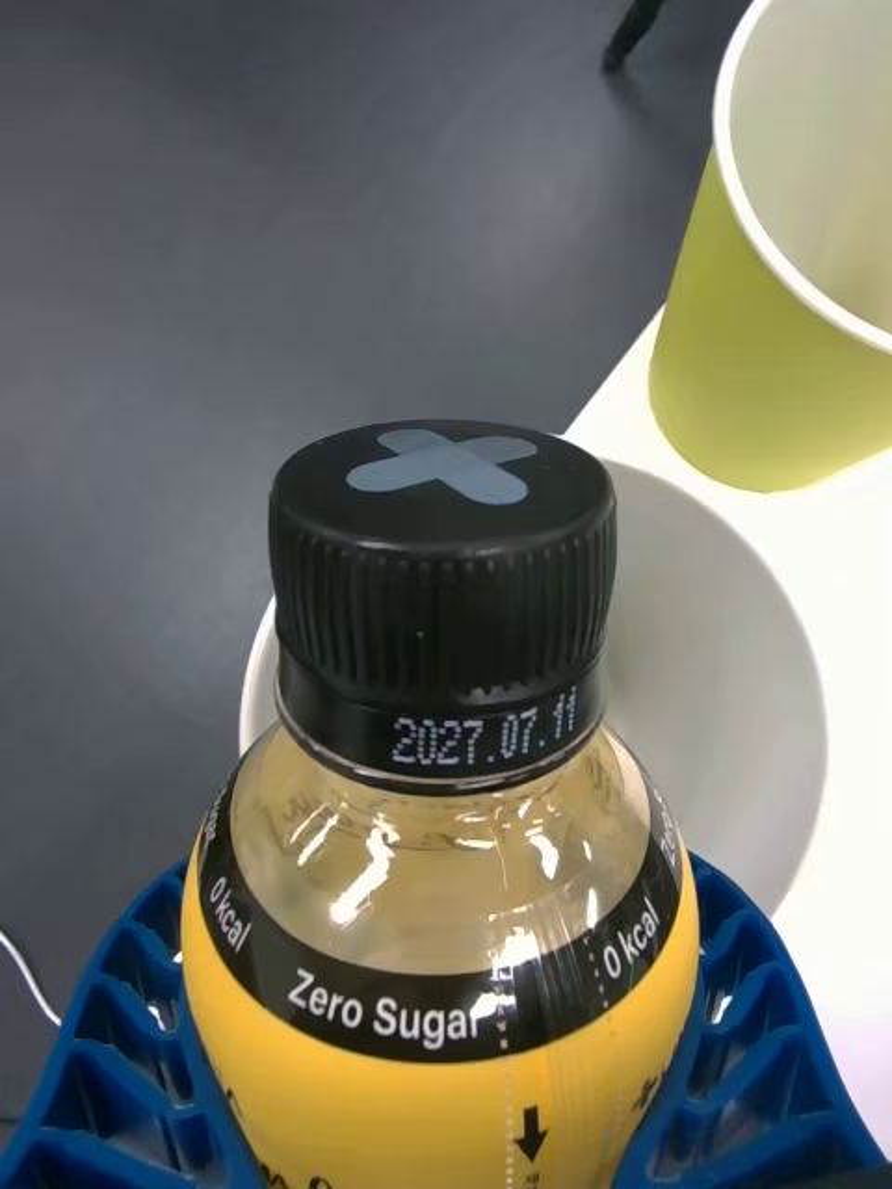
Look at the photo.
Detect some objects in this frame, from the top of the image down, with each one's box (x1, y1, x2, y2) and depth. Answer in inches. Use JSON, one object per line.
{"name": "green paper cup", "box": [650, 0, 892, 490], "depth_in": 12.9}
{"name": "white bowl", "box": [240, 463, 827, 914], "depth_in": 12.9}

